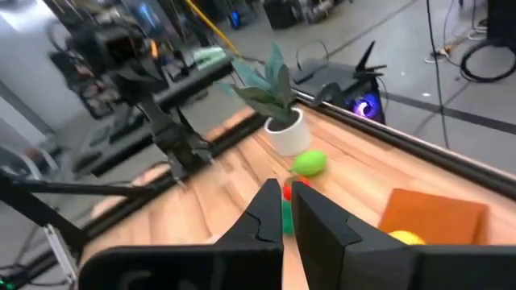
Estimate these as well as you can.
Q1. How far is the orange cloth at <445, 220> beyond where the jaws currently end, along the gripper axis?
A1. 7.8 in

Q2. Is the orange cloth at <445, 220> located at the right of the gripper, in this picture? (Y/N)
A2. Y

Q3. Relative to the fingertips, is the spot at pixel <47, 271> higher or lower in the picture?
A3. lower

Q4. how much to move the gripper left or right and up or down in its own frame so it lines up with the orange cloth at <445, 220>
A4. 9.6 in right, 6.2 in down

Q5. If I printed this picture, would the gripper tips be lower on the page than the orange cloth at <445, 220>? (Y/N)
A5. N

